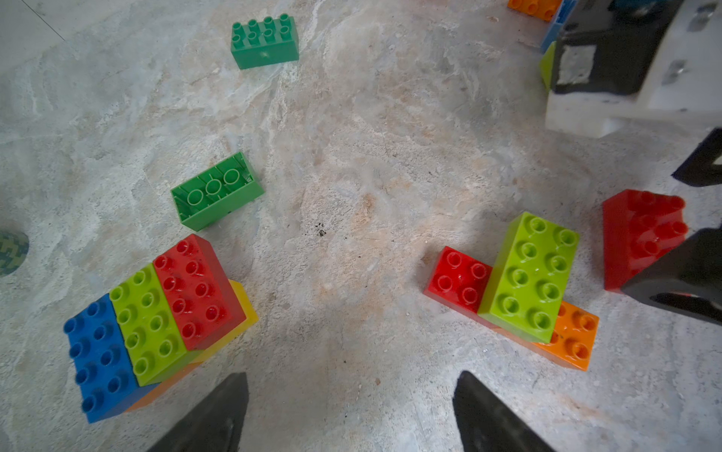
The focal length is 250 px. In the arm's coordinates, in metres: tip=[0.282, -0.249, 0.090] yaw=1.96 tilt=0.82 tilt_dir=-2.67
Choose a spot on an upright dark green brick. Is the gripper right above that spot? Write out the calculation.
Upright dark green brick: at (264, 40)
Spot straight below the gripper: (362, 359)
Error right in the picture ≈ -0.086 m
Error up in the picture ≈ 0.264 m
Picture right, in the arm's axes = (cos(yaw), sin(yaw)) = (cos(1.96), sin(1.96)) = (-0.379, 0.925)
Picture up, in the arm's axes = (-sin(yaw), cos(yaw)) = (-0.925, -0.379)
Move = error right × picture right + error up × picture up = -0.086 × (-0.379, 0.925) + 0.264 × (-0.925, -0.379) = (-0.212, -0.180) m
New position = tip + move = (0.282, -0.249) + (-0.212, -0.180) = (0.070, -0.429) m
Distance to move = √((-0.212)² + (-0.180)²) = 0.278 m
Lined up (within 0.02 m)? 0.278 ≥ 0.02, so no
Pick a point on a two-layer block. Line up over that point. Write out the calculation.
Two-layer block: at (156, 316)
Spot straight below the gripper: (362, 359)
Error right in the picture ≈ -0.119 m
Error up in the picture ≈ 0.025 m
Picture right, in the arm's axes = (cos(yaw), sin(yaw)) = (cos(1.96), sin(1.96)) = (-0.379, 0.925)
Picture up, in the arm's axes = (-sin(yaw), cos(yaw)) = (-0.925, -0.379)
Move = error right × picture right + error up × picture up = -0.119 × (-0.379, 0.925) + 0.025 × (-0.925, -0.379) = (0.022, -0.120) m
New position = tip + move = (0.282, -0.249) + (0.022, -0.120) = (0.304, -0.369) m
Distance to move = √(0.022² + (-0.120)²) = 0.122 m
Lined up before moving (within 0.02 m)? 0.122 ≥ 0.02, so no
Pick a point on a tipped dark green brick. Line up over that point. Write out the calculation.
Tipped dark green brick: at (216, 189)
Spot straight below the gripper: (362, 359)
Error right in the picture ≈ -0.114 m
Error up in the picture ≈ 0.119 m
Picture right, in the arm's axes = (cos(yaw), sin(yaw)) = (cos(1.96), sin(1.96)) = (-0.379, 0.925)
Picture up, in the arm's axes = (-sin(yaw), cos(yaw)) = (-0.925, -0.379)
Move = error right × picture right + error up × picture up = -0.114 × (-0.379, 0.925) + 0.119 × (-0.925, -0.379) = (-0.067, -0.151) m
New position = tip + move = (0.282, -0.249) + (-0.067, -0.151) = (0.215, -0.400) m
Distance to move = √((-0.067)² + (-0.151)²) = 0.165 m
Lined up before moving (within 0.02 m)? 0.165 ≥ 0.02, so no
